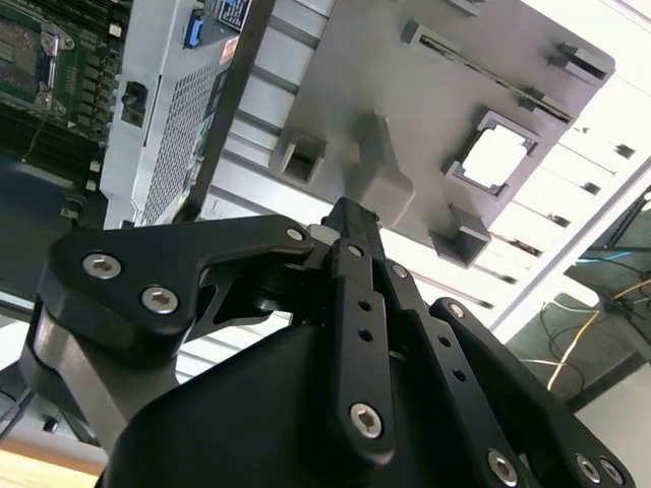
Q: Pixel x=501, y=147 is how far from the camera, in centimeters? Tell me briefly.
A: The depth of pixel x=501, y=147 is 33.4 cm.
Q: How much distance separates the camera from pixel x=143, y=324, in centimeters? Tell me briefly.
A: The camera sees pixel x=143, y=324 at a depth of 6.5 cm.
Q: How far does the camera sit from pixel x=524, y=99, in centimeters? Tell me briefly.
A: The distance between the lens and pixel x=524, y=99 is 32.5 cm.
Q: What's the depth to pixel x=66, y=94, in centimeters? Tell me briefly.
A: The camera sees pixel x=66, y=94 at a depth of 32.5 cm.
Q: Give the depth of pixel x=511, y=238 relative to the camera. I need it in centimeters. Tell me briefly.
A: The z-distance from the camera to pixel x=511, y=238 is 41.0 cm.
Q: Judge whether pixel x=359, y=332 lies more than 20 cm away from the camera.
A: no
